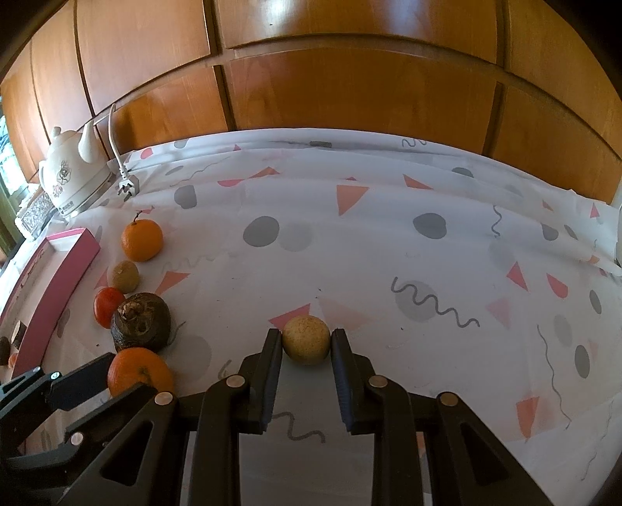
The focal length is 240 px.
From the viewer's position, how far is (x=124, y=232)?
0.16 meters

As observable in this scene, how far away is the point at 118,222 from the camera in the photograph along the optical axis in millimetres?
208

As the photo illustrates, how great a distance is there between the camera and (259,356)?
9.4cm

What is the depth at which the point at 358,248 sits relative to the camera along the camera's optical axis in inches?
6.62

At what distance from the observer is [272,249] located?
0.17 meters

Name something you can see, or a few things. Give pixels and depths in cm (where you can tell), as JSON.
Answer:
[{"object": "loose power plug", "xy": [128, 186], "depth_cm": 26.1}, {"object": "pink-rimmed tray", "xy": [58, 272]}, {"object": "white kettle", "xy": [72, 178]}, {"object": "dark wrinkled fruit", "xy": [140, 322], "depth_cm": 11.6}, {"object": "small brown fruit", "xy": [124, 276], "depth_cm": 14.5}, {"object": "small tan round fruit", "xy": [306, 340], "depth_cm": 10.7}]

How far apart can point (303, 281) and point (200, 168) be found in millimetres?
236

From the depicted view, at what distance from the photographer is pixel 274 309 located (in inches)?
5.66

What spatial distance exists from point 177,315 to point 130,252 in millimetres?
79

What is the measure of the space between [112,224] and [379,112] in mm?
355

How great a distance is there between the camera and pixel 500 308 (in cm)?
12.5

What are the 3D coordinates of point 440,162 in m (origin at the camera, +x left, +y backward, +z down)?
(-0.167, -0.239, -0.135)

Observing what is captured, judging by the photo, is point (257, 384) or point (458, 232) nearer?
point (257, 384)

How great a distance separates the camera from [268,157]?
268 mm

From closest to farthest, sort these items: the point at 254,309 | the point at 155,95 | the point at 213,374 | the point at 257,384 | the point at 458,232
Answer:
the point at 257,384 → the point at 213,374 → the point at 254,309 → the point at 458,232 → the point at 155,95

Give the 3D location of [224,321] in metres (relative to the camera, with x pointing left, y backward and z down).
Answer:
(0.050, -0.139, 0.031)

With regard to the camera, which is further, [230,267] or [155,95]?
[155,95]

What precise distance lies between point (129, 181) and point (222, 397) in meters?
0.34
